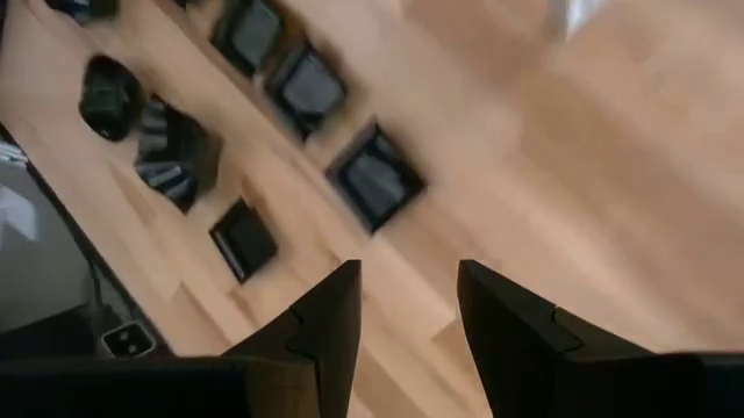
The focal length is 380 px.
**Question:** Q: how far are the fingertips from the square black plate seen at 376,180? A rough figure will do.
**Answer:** Approx. 18 cm

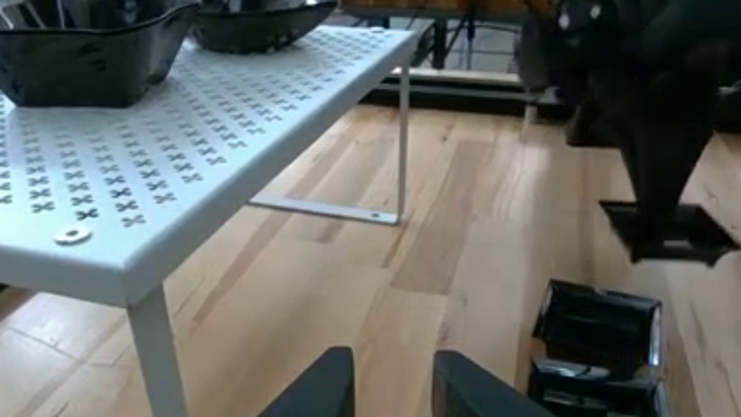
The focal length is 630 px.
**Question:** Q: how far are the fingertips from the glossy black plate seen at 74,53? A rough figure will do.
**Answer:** Approx. 23 cm

